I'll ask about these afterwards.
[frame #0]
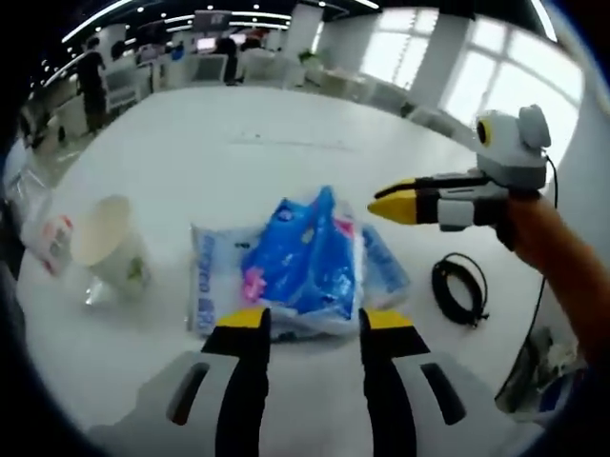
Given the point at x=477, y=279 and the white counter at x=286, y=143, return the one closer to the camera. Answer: The point at x=477, y=279 is closest.
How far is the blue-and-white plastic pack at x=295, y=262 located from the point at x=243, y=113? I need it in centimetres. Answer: About 48.5 centimeters apart.
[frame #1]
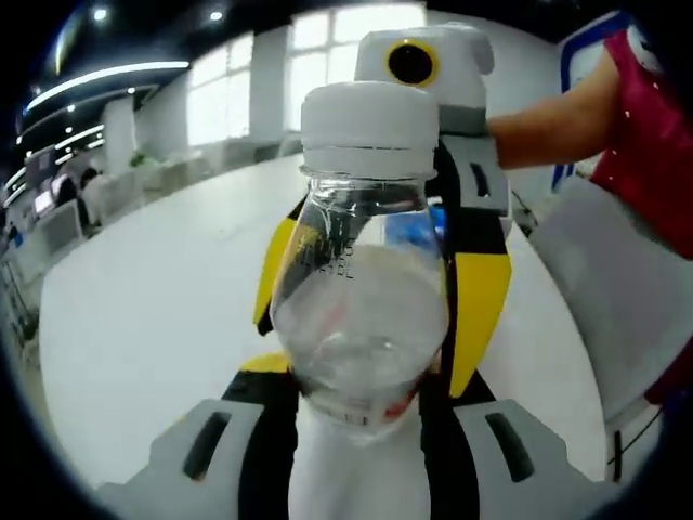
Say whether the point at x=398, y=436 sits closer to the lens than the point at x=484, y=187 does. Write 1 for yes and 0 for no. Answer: 0
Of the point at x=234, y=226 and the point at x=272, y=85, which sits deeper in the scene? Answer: It's the point at x=272, y=85.
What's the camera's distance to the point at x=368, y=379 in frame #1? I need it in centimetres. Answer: Its depth is about 6.1 centimeters.
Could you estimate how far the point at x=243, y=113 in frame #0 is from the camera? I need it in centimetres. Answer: Looks like 47.3 centimeters.
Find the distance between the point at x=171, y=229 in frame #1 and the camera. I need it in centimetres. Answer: 40.2 centimeters or so.
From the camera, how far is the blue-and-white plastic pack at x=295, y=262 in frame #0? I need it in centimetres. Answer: Maybe 16.6 centimeters.
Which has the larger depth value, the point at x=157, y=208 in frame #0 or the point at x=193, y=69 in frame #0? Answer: The point at x=193, y=69 in frame #0, it's more distant.
